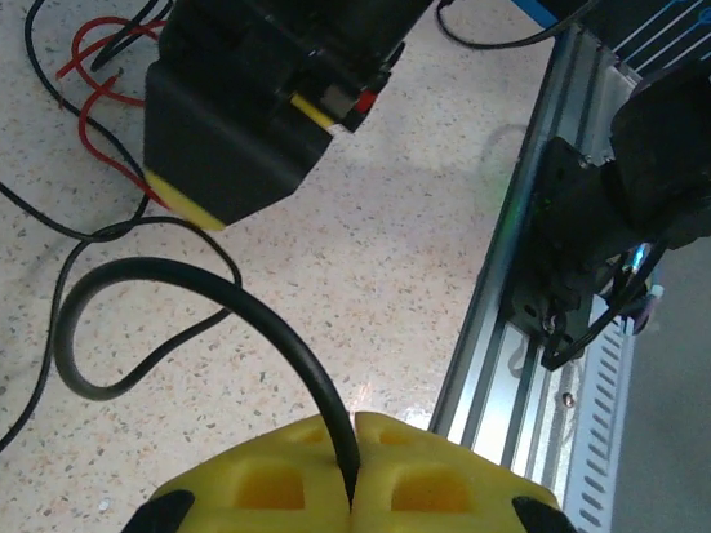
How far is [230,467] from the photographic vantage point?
0.230ft

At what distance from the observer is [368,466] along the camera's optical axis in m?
0.07

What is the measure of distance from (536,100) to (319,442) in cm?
46.5

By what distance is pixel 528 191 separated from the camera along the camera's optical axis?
0.41 m

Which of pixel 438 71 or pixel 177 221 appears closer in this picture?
pixel 177 221

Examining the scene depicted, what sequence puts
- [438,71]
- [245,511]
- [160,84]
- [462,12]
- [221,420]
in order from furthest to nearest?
[462,12], [438,71], [221,420], [160,84], [245,511]

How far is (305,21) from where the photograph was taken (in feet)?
0.50

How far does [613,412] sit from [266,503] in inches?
13.77

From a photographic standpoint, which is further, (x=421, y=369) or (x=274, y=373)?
(x=421, y=369)

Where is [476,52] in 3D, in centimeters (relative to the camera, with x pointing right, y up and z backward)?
(11.0, 19.5, -45.5)

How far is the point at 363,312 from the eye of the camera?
29.3 centimetres

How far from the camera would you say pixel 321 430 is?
0.08 metres

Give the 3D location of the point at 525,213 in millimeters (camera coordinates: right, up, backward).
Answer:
(133, 42, -395)

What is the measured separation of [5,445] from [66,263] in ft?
0.26

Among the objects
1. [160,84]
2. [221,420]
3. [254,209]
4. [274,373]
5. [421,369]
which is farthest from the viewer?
[421,369]

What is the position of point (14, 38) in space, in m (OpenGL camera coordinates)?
(-0.181, 0.121, -0.258)

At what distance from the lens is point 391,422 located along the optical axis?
85 millimetres

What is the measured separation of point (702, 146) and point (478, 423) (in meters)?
0.20

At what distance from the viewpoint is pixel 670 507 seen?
0.35 metres

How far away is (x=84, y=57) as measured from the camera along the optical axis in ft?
0.89

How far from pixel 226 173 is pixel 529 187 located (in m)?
0.31

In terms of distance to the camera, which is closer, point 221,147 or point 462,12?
point 221,147
